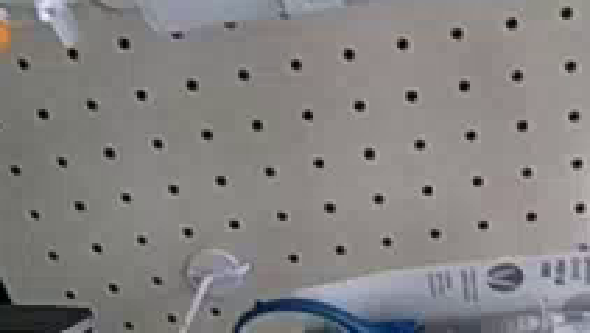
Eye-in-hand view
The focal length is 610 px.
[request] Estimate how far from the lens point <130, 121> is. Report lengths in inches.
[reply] 13.7
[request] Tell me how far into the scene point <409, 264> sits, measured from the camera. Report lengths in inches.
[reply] 14.4
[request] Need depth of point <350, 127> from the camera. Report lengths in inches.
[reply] 13.3
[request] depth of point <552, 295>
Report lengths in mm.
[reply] 270
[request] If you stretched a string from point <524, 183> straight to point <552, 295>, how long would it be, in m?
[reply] 0.087
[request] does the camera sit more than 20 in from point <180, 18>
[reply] Nope.
